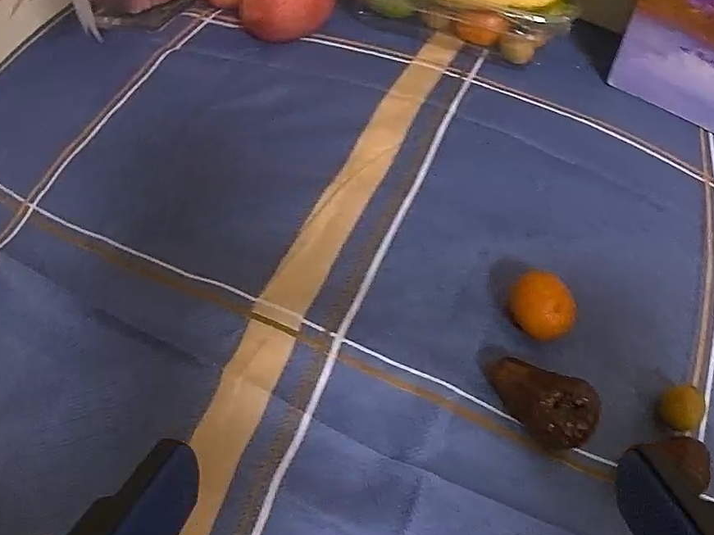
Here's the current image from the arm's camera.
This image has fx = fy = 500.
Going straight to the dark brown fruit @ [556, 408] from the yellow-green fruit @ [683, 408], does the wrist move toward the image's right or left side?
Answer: Left.
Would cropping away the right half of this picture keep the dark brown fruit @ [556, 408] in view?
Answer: No.
